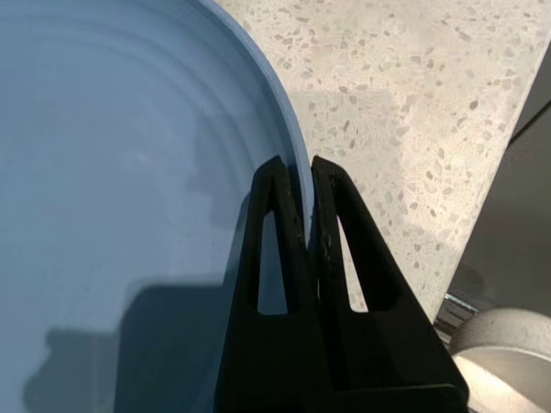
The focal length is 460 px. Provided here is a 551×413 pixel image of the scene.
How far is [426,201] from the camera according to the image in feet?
0.511

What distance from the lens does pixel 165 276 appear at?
0.489 feet

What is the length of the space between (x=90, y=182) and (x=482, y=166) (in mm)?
136

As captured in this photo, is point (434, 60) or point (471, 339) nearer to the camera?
point (434, 60)

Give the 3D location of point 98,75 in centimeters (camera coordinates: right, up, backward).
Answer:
(-6.5, 4.8, -16.7)

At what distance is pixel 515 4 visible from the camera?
182 millimetres

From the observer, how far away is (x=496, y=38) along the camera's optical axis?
6.96 inches

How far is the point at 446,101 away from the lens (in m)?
0.168

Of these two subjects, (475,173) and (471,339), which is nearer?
(475,173)

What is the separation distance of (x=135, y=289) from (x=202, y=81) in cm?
7.4

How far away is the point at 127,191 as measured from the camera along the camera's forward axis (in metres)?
0.158

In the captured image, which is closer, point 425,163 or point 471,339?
point 425,163

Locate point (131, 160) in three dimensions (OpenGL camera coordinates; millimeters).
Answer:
(-50, 16, -161)

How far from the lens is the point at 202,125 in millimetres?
158

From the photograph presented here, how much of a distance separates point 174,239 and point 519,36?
15.1cm

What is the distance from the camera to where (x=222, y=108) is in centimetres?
15.6

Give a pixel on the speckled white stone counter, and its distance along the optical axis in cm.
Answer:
(417, 80), 17.1 cm

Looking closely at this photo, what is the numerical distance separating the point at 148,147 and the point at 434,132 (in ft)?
0.331
